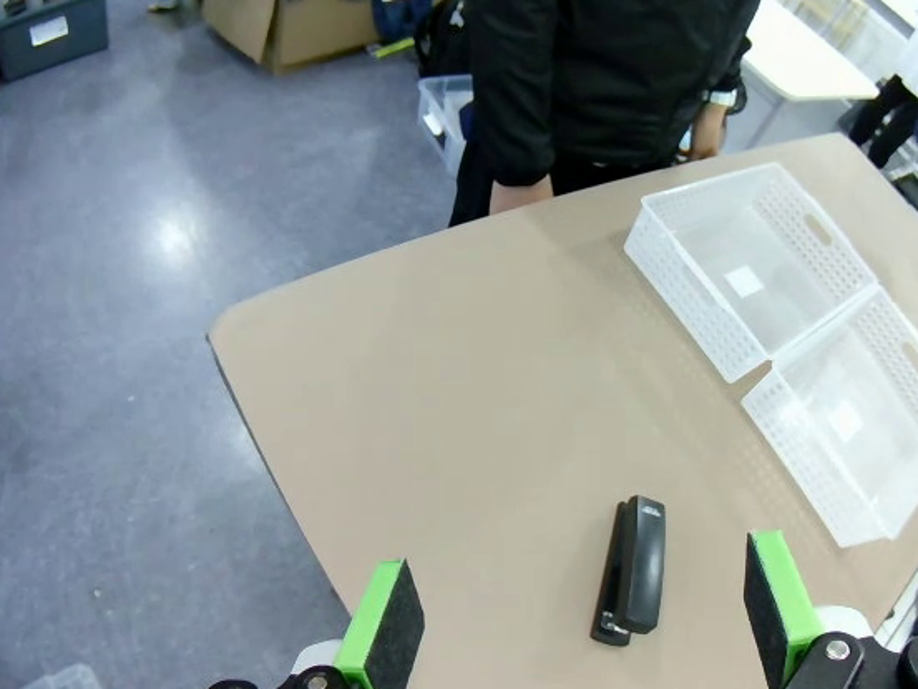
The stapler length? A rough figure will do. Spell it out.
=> twelve centimetres
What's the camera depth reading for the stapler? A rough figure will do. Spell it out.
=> forty-three centimetres
